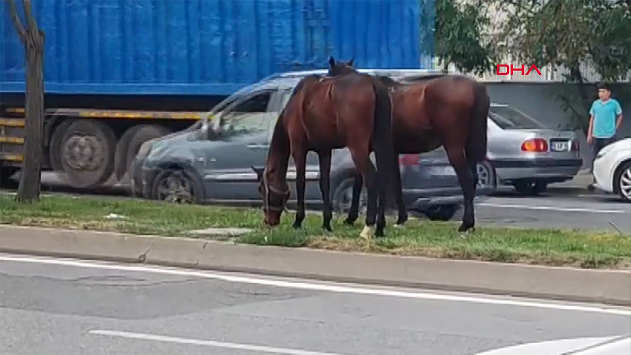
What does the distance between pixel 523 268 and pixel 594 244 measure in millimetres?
1633

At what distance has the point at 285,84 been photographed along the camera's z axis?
53.0 ft

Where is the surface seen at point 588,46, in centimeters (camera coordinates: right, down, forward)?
(505, -242, 2448)

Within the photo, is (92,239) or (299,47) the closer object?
(92,239)

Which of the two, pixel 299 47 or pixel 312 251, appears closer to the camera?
pixel 312 251

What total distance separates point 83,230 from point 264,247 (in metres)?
2.13

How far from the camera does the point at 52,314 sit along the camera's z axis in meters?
9.58

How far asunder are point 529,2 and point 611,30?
2035mm

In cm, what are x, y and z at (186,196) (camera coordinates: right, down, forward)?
(-164, 25, 1677)

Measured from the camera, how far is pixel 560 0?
2400 centimetres

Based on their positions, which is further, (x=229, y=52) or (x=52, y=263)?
(x=229, y=52)

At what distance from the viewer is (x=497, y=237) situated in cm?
1231

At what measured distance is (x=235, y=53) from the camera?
18.5 m

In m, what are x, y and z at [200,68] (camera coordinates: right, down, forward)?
(-1.63, -1.55, 18.78)

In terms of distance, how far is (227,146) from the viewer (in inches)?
639

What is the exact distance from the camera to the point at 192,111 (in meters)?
18.8

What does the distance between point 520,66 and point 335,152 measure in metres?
12.1

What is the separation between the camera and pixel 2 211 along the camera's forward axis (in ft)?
47.6

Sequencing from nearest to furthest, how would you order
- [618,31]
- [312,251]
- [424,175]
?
[312,251] < [424,175] < [618,31]

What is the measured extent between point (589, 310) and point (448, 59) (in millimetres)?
16724

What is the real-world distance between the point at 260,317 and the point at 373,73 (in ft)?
21.9

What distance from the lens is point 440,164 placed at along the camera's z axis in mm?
14898

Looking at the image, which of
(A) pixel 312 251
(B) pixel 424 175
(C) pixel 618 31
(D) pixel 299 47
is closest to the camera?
(A) pixel 312 251
